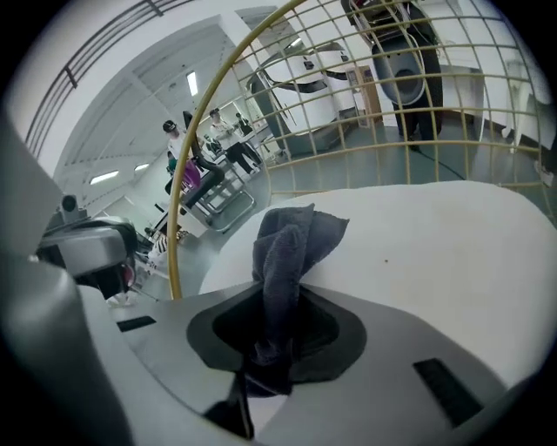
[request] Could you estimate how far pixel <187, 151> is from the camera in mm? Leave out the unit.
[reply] 166
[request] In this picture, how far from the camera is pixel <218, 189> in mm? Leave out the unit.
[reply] 1856
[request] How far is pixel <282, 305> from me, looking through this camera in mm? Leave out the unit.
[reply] 76
